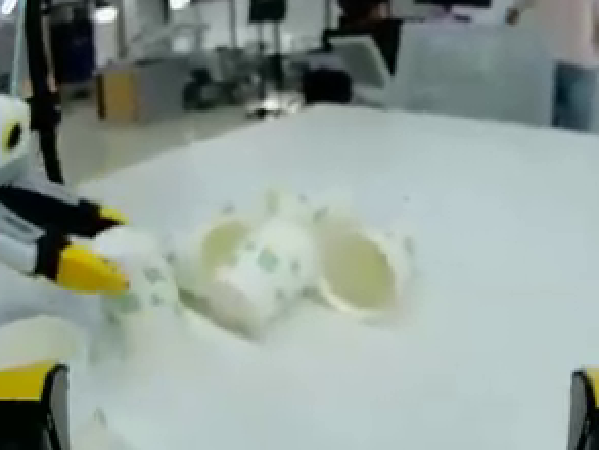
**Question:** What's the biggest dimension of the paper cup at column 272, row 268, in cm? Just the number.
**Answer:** 10.1

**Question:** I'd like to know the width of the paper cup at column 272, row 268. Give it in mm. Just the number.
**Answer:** 57

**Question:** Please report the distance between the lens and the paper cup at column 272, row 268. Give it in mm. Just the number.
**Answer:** 320

